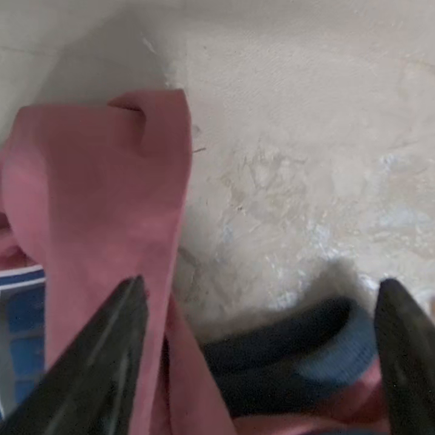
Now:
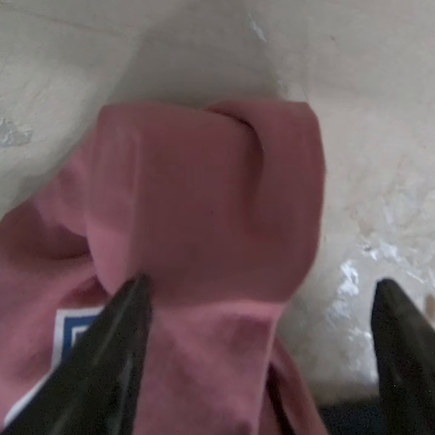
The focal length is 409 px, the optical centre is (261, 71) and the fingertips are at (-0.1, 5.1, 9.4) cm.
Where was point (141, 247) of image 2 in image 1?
[53, 216]
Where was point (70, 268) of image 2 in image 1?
out of view
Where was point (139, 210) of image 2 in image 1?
[50, 187]
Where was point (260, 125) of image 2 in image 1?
[146, 109]
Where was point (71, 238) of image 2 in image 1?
out of view
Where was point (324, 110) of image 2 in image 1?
[202, 102]
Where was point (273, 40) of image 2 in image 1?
[161, 52]
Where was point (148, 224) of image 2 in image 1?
[58, 197]
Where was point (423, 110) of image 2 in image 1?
[275, 97]
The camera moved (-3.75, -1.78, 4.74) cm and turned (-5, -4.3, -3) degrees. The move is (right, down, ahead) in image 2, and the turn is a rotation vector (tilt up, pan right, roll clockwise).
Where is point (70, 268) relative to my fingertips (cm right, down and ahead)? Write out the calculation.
Same point in image 1: out of view, so can't triangulate
Estimated depth: about 13.5 cm
Right of the camera: about -6.3 cm
Down from the camera: about 6.1 cm
From the fingertips = (right, down, depth) - fingertips = (-6.3, 6.1, 13.5) - (-0.1, 5.1, 9.4) = (-6.2, 1.0, 4.1) cm
Between the fingers? no
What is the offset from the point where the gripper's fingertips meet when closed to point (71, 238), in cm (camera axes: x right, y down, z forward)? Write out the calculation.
Same point in image 1: out of view, so can't triangulate
Estimated depth: about 14.2 cm
Right of the camera: about -6.6 cm
Down from the camera: about 5.4 cm
From the fingertips = (right, down, depth) - fingertips = (-6.6, 5.4, 14.2) - (-0.1, 5.1, 9.4) = (-6.5, 0.3, 4.8) cm
Between the fingers? no
